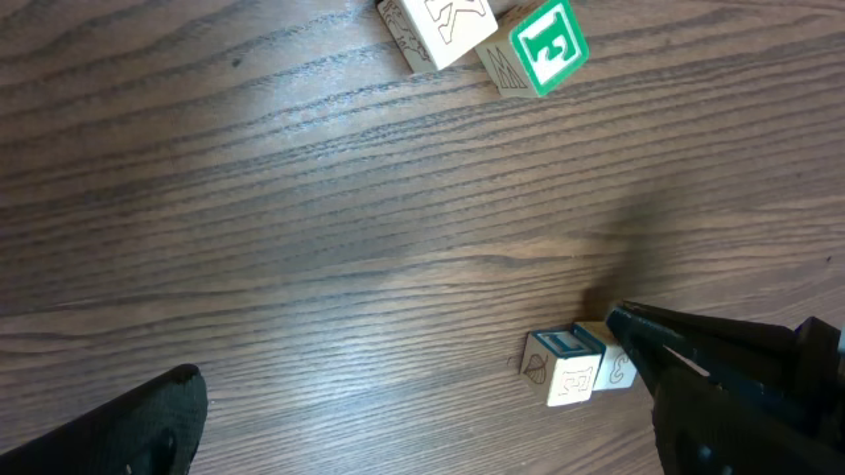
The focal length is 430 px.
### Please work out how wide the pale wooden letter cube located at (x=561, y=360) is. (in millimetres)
40 millimetres

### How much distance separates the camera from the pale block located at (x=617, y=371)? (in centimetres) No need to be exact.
25 centimetres

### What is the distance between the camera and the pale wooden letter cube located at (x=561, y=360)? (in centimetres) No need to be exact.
23 centimetres

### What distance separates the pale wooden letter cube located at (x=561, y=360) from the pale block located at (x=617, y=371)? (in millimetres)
44 millimetres

